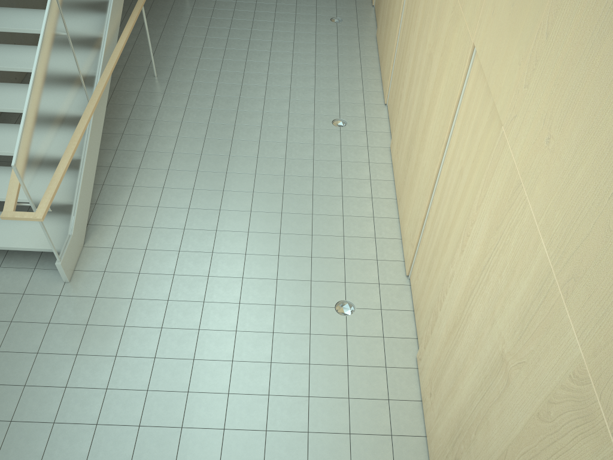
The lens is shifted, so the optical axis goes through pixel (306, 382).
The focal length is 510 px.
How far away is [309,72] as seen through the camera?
7011mm

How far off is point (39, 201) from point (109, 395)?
168 cm

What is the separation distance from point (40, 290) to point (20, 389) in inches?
42.1

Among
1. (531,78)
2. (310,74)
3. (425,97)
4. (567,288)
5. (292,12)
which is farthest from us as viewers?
(292,12)

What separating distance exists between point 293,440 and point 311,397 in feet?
1.36

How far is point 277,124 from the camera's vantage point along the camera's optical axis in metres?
6.26

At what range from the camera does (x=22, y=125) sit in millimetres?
3820

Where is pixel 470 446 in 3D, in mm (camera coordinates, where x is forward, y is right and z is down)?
(2949, 953, 372)

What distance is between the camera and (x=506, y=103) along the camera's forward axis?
263cm

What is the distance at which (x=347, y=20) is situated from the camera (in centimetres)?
797

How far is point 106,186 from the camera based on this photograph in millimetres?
5457

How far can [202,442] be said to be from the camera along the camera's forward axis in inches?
151

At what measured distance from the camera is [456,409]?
3.23 metres

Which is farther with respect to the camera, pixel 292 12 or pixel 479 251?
pixel 292 12

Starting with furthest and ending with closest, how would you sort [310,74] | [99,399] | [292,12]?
[292,12] > [310,74] > [99,399]

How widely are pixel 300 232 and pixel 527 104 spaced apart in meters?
3.02

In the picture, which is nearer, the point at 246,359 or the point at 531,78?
the point at 531,78

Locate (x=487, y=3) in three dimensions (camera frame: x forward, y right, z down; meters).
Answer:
(2.96, 1.05, -2.20)

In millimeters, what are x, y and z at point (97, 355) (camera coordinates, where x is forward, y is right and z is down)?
(4234, -1737, -223)

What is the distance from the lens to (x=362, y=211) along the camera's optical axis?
5.41 meters

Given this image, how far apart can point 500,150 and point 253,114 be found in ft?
15.0

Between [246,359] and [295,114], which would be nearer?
[246,359]

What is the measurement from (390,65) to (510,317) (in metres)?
5.29
